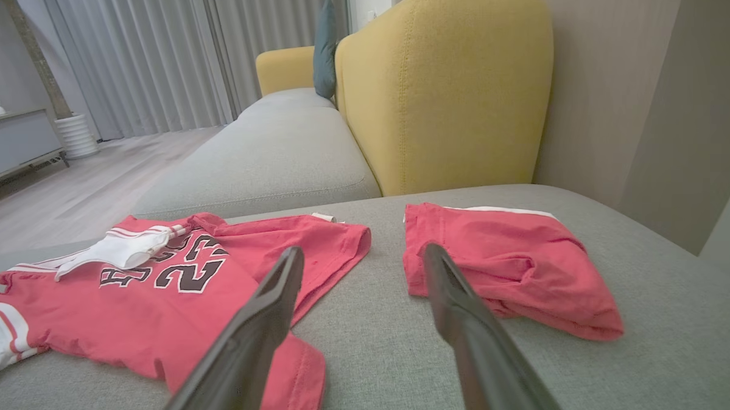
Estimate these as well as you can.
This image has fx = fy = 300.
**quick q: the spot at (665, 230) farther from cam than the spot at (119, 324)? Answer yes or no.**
Yes.

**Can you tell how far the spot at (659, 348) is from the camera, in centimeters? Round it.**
21 cm.

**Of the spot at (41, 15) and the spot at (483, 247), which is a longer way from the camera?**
The spot at (41, 15).

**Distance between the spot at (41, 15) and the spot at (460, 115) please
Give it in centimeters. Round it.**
422 cm.

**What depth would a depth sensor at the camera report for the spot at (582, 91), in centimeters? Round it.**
52 cm.

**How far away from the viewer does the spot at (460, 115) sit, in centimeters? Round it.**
55 cm.

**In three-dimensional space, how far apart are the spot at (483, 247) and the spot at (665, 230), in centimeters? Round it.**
51 cm.

